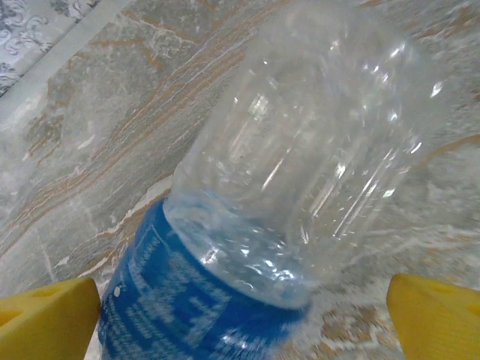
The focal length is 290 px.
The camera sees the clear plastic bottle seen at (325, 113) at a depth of 5.2 inches.
